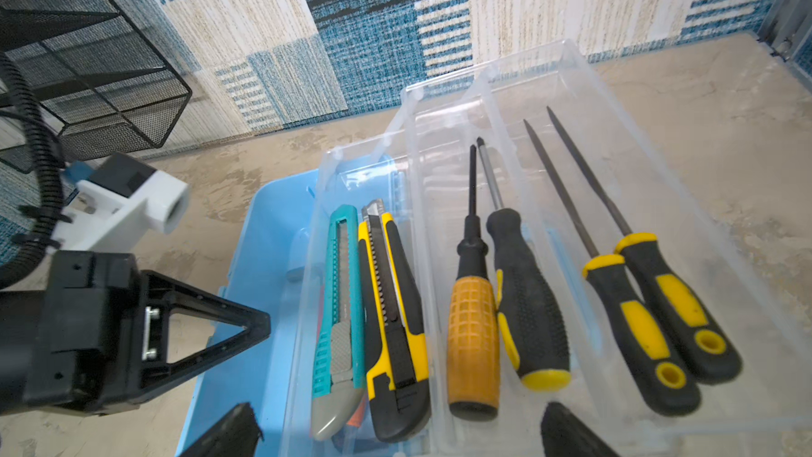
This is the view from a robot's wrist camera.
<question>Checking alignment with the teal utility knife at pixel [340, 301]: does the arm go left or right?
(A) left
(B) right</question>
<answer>(A) left</answer>
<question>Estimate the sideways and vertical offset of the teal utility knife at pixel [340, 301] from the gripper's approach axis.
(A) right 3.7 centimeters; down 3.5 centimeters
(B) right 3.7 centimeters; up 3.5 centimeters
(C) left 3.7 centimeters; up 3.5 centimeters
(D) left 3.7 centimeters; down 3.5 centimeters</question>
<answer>(D) left 3.7 centimeters; down 3.5 centimeters</answer>
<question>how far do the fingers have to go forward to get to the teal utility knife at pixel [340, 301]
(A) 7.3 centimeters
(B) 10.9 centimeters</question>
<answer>(B) 10.9 centimeters</answer>
